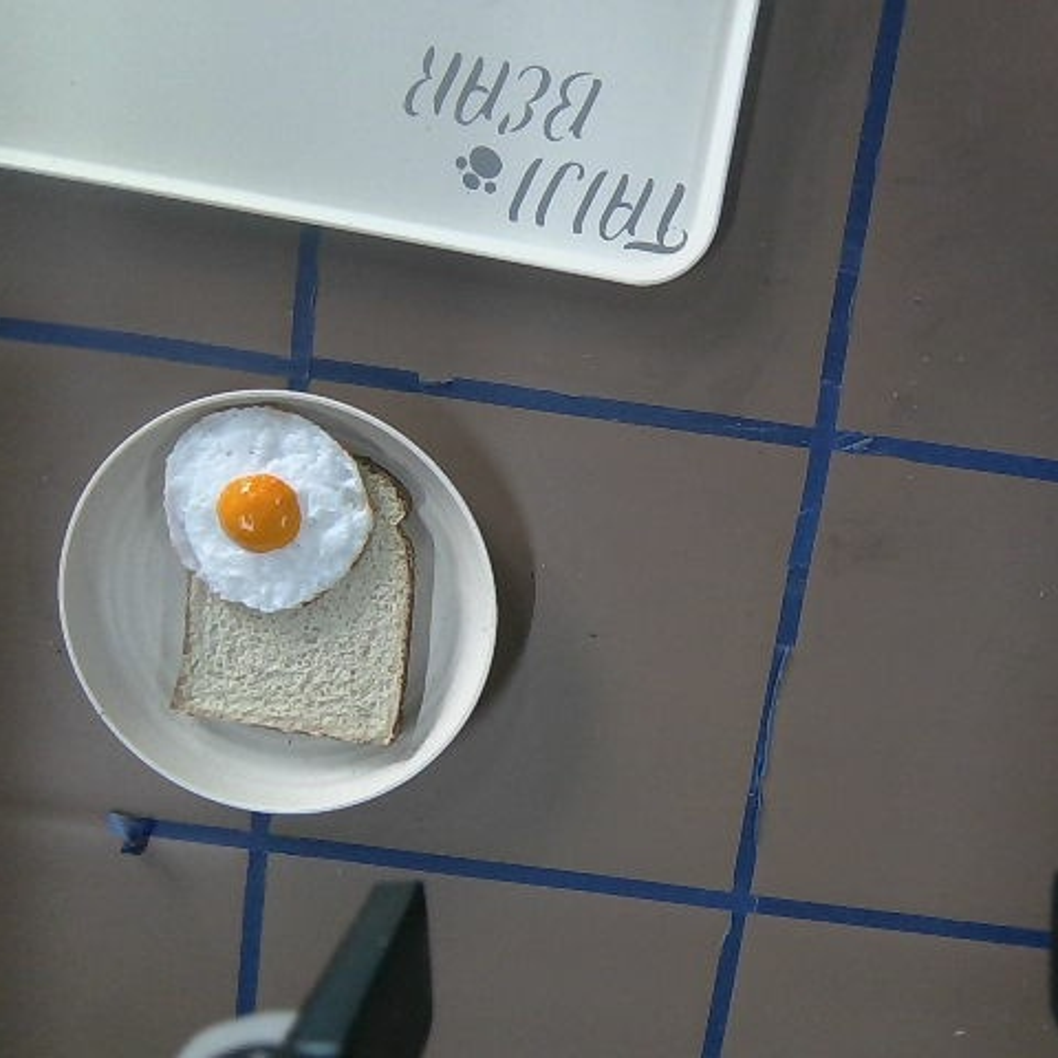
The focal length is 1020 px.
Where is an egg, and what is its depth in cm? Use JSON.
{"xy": [267, 512], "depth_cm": 44.8}
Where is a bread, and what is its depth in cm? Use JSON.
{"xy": [316, 666], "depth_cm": 47.7}
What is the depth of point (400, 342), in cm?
46.9
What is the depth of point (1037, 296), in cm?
46.6
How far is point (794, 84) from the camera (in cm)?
45.0
